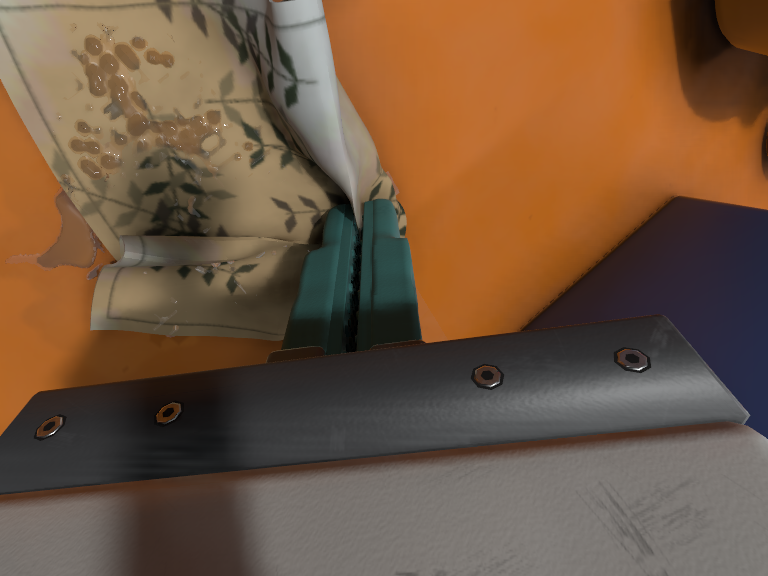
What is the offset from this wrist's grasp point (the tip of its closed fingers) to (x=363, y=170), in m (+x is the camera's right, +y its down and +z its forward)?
(0.000, -0.016, -0.017)

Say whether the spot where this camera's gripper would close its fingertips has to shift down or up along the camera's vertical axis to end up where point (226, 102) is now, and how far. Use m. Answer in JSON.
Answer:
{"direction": "up", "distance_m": 0.034}

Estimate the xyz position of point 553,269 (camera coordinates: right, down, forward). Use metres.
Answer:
(0.090, -0.010, 0.213)

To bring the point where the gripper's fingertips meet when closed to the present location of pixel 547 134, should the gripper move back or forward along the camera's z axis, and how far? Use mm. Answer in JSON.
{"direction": "forward", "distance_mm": 26}

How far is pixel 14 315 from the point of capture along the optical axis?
126 mm

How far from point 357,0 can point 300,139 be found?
0.164 feet

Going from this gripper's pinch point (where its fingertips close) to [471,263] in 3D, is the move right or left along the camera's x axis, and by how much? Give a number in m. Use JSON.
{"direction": "right", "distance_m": 0.048}

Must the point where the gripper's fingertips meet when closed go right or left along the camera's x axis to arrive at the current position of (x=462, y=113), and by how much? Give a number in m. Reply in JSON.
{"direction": "right", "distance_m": 0.038}

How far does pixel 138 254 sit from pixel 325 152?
0.195 ft

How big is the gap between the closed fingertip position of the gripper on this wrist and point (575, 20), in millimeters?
119

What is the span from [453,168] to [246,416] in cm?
13.4

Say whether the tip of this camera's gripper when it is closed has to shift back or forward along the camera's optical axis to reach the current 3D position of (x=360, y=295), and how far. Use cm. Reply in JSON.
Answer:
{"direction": "back", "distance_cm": 4.9}

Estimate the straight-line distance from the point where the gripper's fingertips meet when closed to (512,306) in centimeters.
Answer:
10.2

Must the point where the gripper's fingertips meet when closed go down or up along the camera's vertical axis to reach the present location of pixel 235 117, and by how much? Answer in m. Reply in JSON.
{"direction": "up", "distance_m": 0.030}

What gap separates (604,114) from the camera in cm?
18.5

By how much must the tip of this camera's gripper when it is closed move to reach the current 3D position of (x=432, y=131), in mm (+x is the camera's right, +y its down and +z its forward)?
(26, -37, 5)

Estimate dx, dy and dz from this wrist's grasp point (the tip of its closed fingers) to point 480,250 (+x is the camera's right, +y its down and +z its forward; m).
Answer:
(0.052, 0.006, 0.037)

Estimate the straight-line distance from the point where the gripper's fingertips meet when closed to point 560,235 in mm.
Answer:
111

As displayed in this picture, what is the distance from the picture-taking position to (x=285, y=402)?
6.2cm

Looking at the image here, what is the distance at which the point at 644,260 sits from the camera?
0.675 ft
